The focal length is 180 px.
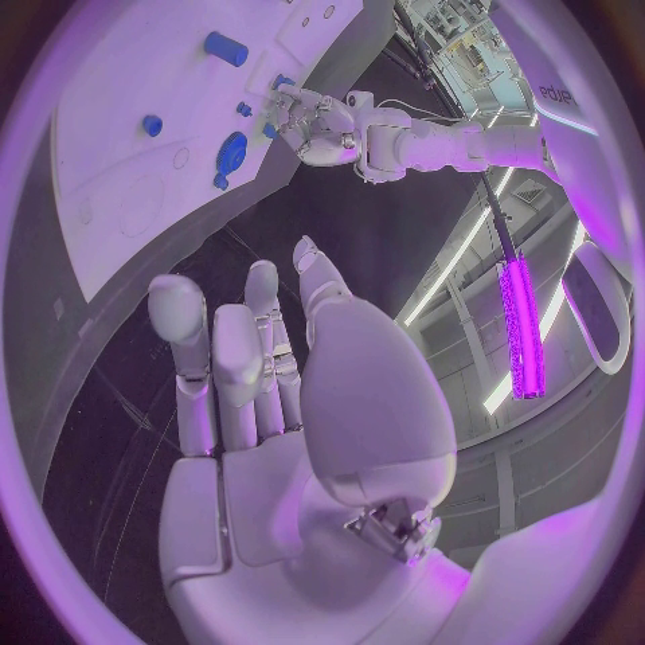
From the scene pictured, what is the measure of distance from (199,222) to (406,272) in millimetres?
1302

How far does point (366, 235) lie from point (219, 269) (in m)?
0.880

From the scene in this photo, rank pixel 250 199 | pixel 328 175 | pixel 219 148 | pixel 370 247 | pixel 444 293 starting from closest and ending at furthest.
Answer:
1. pixel 219 148
2. pixel 250 199
3. pixel 328 175
4. pixel 370 247
5. pixel 444 293

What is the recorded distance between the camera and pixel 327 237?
1.060 meters

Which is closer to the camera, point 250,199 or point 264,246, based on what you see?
point 250,199

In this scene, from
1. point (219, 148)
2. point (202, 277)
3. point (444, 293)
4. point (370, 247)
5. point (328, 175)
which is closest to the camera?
point (219, 148)

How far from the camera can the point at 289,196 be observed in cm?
92.3

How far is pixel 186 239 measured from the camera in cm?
26.9

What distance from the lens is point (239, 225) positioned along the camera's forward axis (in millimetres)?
927

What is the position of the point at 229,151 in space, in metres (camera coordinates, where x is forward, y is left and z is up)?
(0.199, 0.126, 0.197)

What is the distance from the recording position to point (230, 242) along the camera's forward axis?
0.889 meters

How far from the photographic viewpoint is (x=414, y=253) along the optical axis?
3.844 ft

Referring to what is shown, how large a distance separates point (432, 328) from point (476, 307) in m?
0.779

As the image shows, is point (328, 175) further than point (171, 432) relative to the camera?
Yes

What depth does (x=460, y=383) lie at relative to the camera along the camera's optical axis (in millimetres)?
2038

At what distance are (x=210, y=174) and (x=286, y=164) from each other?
0.408 m

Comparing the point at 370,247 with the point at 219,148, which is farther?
the point at 370,247

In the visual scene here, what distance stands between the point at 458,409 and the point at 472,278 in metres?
1.893

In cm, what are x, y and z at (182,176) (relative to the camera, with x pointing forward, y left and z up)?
(16.0, 16.7, 14.5)

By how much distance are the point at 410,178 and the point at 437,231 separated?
0.401 meters

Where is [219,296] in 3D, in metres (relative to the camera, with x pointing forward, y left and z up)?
(0.809, 0.473, 0.101)

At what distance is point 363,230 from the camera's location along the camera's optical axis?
3.515 ft

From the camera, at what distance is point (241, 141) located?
0.682 ft
